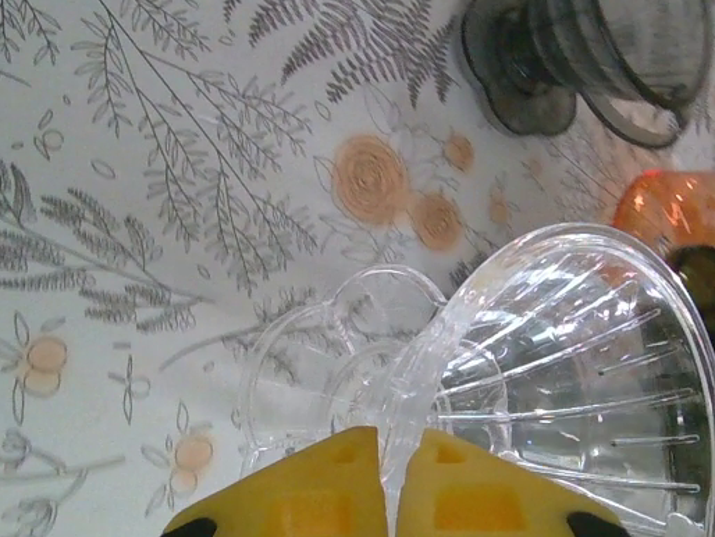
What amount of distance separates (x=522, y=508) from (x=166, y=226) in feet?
0.523

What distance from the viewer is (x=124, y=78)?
0.186 m

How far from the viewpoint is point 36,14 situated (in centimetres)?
17.3

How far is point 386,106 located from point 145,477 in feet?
0.582

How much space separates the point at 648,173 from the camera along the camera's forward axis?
332 millimetres

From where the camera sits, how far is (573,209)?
31.8 cm

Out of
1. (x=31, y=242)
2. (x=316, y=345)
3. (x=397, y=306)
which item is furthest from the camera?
(x=397, y=306)

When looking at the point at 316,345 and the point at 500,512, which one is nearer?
the point at 500,512

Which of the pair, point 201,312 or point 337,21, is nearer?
point 201,312

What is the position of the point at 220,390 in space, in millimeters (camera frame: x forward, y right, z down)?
(198, -49, 44)

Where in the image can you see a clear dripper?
(584, 383)

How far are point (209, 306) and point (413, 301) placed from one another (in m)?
0.094

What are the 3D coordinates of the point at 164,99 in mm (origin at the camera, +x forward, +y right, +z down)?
(193, -68, -60)

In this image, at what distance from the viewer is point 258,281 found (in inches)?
8.20

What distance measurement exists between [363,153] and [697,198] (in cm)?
27.9

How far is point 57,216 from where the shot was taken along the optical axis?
0.174 metres

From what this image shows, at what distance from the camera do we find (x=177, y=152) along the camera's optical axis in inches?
7.66

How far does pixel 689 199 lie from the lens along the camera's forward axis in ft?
1.196
